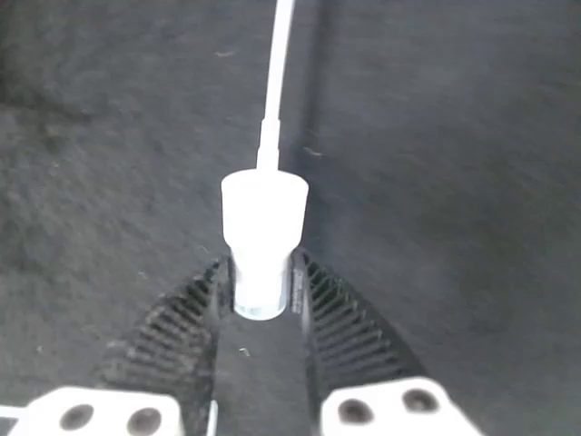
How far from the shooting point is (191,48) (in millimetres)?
122

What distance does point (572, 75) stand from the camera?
0.126 meters

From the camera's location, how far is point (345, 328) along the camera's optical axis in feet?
0.319

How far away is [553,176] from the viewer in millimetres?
137

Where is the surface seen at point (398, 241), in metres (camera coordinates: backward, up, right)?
(-0.145, -0.010, 0.040)

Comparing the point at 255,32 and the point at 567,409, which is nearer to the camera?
the point at 255,32

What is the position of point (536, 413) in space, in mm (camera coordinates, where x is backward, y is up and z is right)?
(-173, -84, 106)

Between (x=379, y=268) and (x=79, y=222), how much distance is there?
0.106 meters

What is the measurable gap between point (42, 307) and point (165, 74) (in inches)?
3.91

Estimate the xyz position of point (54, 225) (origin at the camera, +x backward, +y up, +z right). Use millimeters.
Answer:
(-143, -4, -79)

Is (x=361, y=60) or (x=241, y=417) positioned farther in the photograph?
(x=241, y=417)

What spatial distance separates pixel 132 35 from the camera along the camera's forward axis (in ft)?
0.397

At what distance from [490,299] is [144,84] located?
14.1 centimetres

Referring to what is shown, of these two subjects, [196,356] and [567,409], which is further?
[567,409]

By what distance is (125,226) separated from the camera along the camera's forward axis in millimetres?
143

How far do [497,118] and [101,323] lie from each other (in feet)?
0.516

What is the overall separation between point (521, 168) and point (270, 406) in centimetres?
13.2

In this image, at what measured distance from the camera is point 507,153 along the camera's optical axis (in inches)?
5.29

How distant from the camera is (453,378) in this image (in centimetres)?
16.6

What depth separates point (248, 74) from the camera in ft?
0.410

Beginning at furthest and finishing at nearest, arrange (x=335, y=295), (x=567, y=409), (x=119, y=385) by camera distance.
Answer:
1. (x=567, y=409)
2. (x=335, y=295)
3. (x=119, y=385)

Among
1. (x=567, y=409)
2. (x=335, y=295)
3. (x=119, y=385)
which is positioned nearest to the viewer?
(x=119, y=385)
